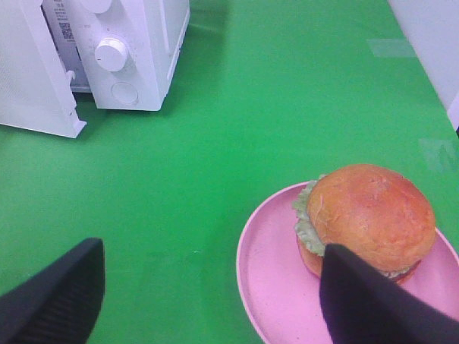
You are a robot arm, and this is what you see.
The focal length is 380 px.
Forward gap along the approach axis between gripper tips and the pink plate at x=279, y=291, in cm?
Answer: Roughly 19.3 centimetres
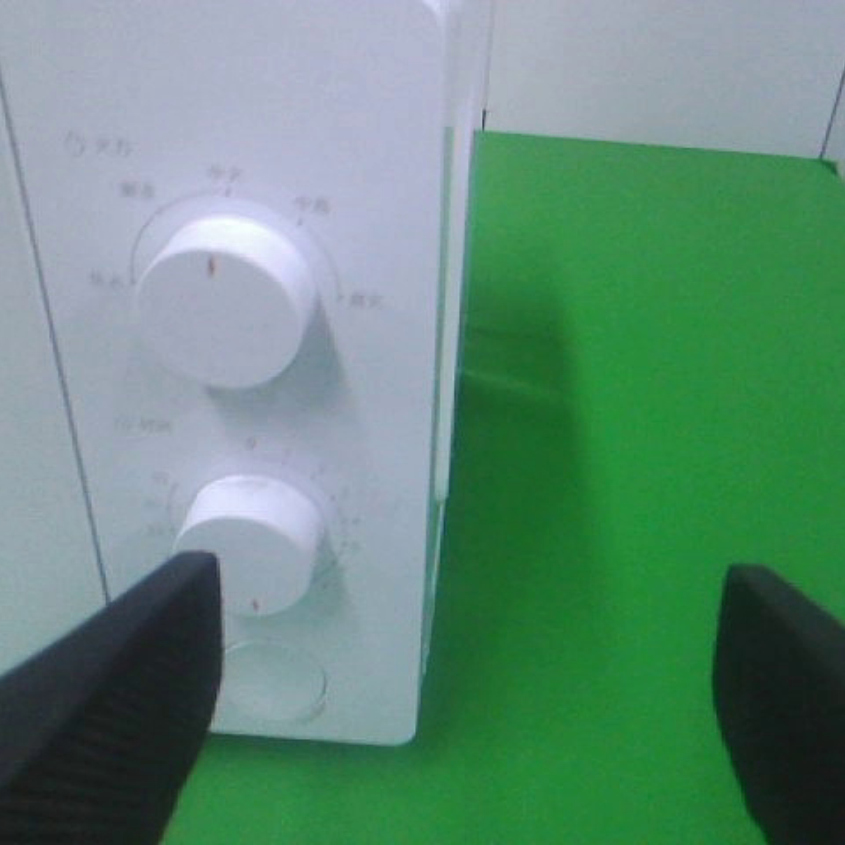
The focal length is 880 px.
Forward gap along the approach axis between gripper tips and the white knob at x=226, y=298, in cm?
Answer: Roughly 8.9 centimetres
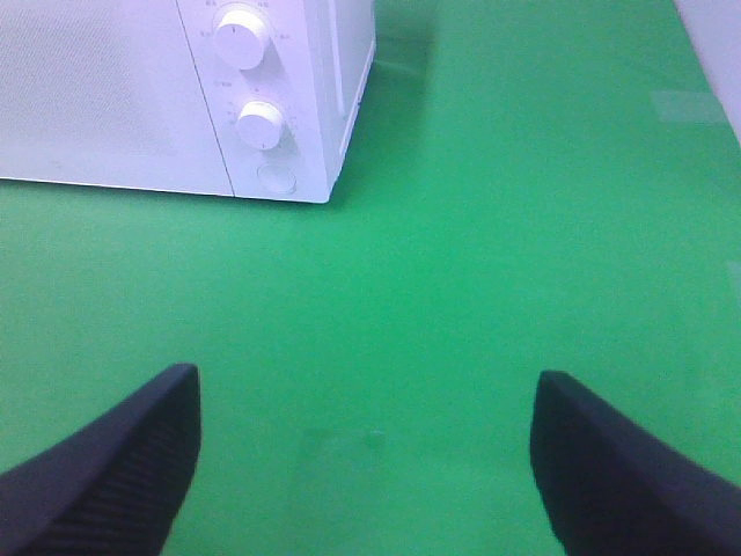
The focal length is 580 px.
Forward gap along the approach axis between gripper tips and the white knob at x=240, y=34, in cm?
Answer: Roughly 32.3 centimetres
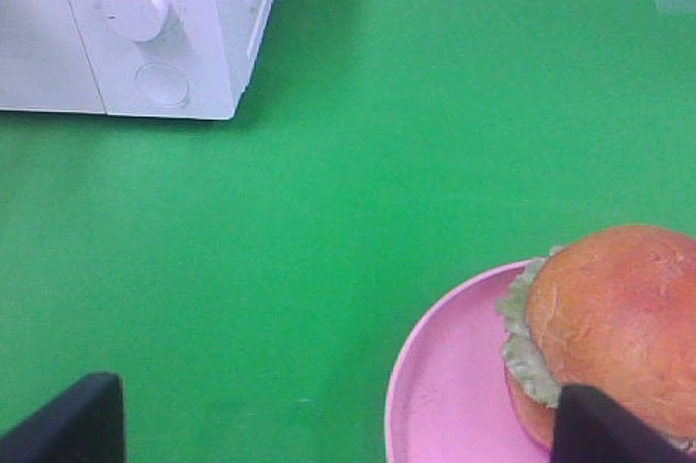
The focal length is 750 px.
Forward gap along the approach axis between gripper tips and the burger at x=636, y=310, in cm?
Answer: Roughly 17.1 centimetres
